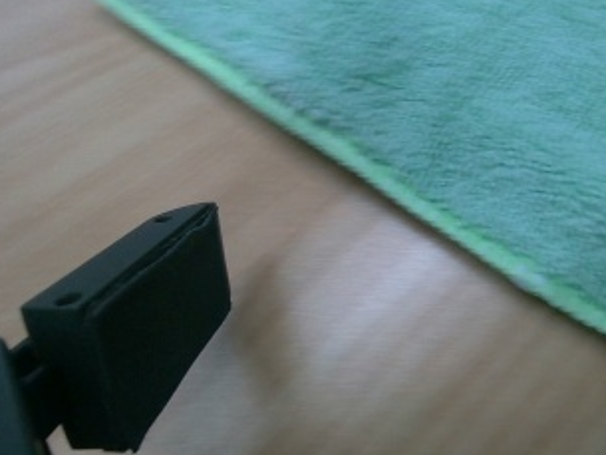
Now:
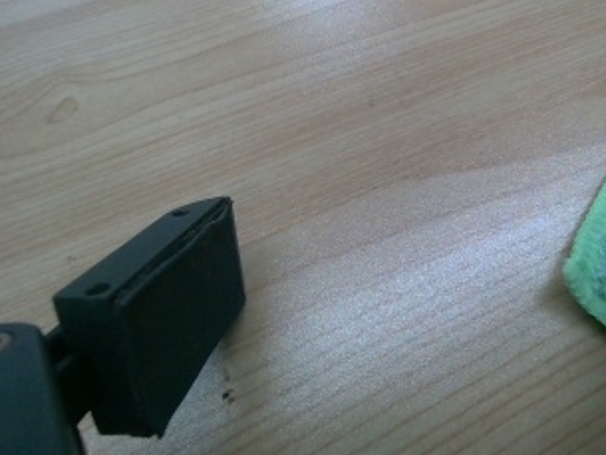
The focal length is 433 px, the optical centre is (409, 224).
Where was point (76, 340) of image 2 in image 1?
on the gripper
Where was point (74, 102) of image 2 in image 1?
out of view
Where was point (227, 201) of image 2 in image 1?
on the gripper
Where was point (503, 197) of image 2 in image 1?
[73, 73]
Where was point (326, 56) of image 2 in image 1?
out of view
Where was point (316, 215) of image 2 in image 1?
out of view
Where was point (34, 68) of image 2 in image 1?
out of view
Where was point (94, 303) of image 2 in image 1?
on the gripper
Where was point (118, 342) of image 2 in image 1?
on the gripper
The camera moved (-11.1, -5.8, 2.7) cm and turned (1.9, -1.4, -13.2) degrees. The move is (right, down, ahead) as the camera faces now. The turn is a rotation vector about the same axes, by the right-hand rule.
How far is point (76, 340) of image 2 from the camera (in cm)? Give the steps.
Match in image 1: it moves with the camera, so can't triangulate
Estimated depth ≈ 5.6 cm
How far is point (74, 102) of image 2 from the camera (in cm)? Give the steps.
Match in image 1: out of view, so can't triangulate
Estimated depth ≈ 11.9 cm
